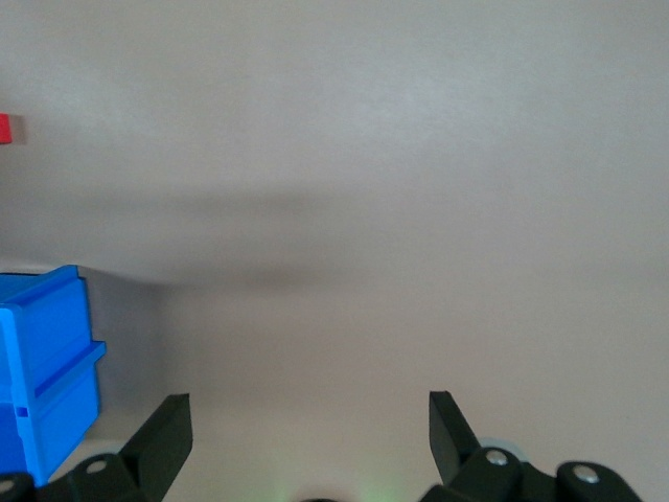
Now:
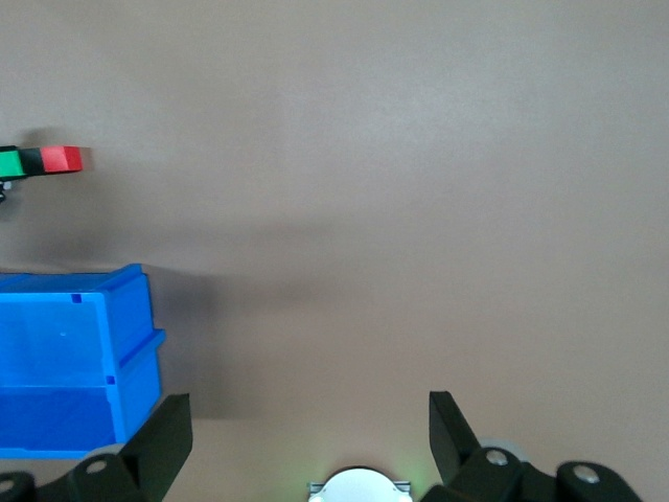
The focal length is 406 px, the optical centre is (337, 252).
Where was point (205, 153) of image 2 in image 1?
[156, 139]
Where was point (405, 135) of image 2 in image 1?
[394, 133]
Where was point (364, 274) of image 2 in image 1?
[338, 291]
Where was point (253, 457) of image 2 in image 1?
[204, 485]
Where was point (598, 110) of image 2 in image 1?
[618, 118]
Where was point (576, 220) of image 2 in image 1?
[582, 242]
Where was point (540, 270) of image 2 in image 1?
[538, 296]
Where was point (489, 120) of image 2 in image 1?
[493, 122]
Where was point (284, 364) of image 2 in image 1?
[243, 386]
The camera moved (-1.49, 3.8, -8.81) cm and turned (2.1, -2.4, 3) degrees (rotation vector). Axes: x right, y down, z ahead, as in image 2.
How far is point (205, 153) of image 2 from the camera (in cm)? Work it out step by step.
In image 1: (156, 139)
Lens distortion: small
With the camera's turn undone = (156, 139) rotated by (-2.1, 2.4, -3) degrees = (172, 166)
Parallax in x = 172 - 205 = -33 px
Pixels from centre = 172 - 337 = -165 px
Depth = (focal length · move right - pixels from centre · move ahead) / parallax = (406 · (-1.49) - (-165) · (-8.81)) / (-33) = (-604.94 - 1453.65) / (-33) = -2058.59 / (-33) = 62.4 cm
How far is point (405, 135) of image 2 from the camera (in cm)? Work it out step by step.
In image 1: (394, 133)
Lens distortion: small
With the camera's turn undone = (394, 133) rotated by (-2.1, 2.4, -3) degrees = (405, 145)
Parallax in y = 145 - 135 = 10 px
Pixels from centre = 145 - 252 = -107 px
Depth = (focal length · move down - pixels from centre · move ahead) / parallax = (406 · 3.8 - (-107) · (-8.81)) / 10 = (1542.8 - 942.67) / 10 = 600.13 / 10 = 60.0 cm
